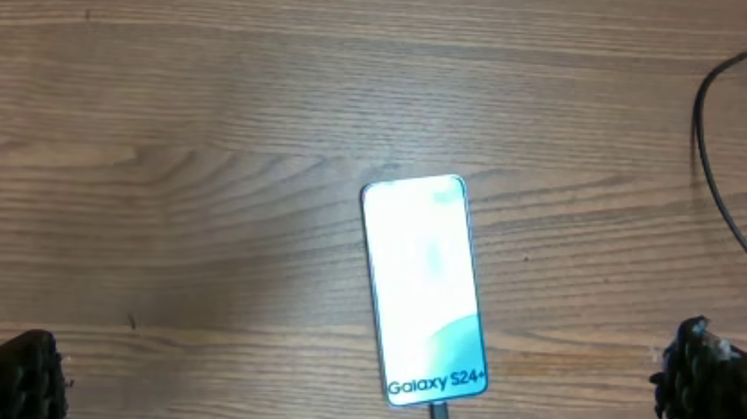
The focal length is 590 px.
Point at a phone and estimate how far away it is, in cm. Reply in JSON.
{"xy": [418, 218], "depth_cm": 42.1}
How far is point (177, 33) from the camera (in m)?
0.420
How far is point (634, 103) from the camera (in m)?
0.461
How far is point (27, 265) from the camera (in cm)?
39.2
